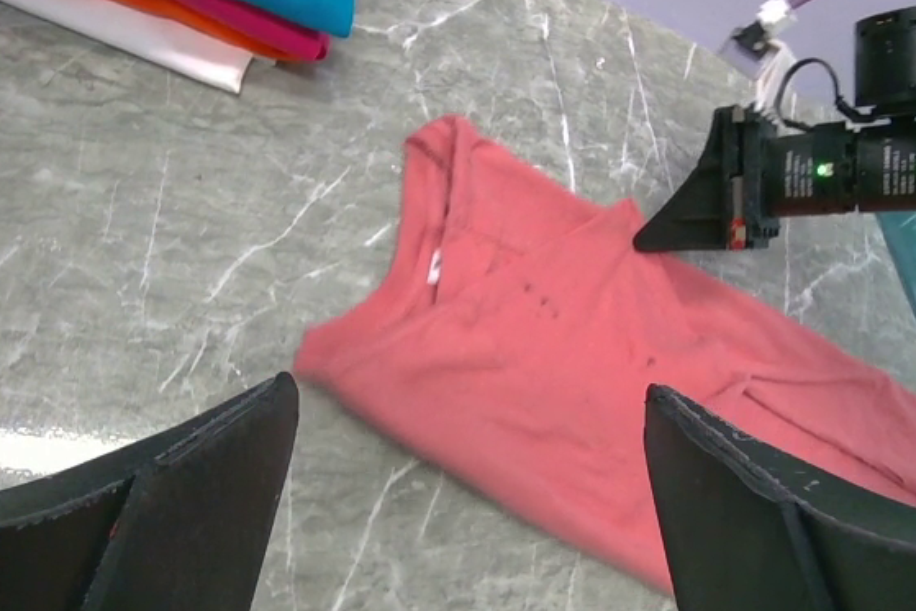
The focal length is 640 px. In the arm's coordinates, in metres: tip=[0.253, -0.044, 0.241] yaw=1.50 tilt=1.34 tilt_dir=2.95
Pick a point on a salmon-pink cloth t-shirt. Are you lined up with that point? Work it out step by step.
Salmon-pink cloth t-shirt: pixel (595, 366)
Where the gripper would land if lowered straight down: (285, 515)
Gap right in the image ≈ 0.195 m
Gap up in the image ≈ 0.116 m
Image right, in the arm's axes = (cos(yaw), sin(yaw)) = (cos(1.50), sin(1.50)) = (0.071, 0.997)
Image up, in the arm's axes = (-sin(yaw), cos(yaw)) = (-0.997, 0.071)
Move = gap right × image right + gap up × image up = 0.195 × (0.071, 0.997) + 0.116 × (-0.997, 0.071) = (-0.102, 0.203) m
Goal = tip + move = (0.253, -0.044) + (-0.102, 0.203) = (0.151, 0.159) m
Length of the move = √((-0.102)² + 0.203²) = 0.227 m
Lined up (within 0.02 m)? 0.227 ≥ 0.02, so no
